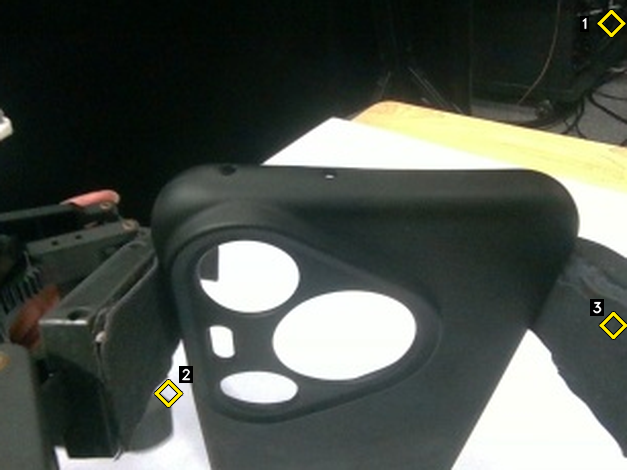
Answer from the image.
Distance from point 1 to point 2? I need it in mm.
About 1830 millimetres
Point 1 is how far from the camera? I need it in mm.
About 1504 millimetres
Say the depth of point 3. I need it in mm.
About 72 millimetres
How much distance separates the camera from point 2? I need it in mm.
About 334 millimetres
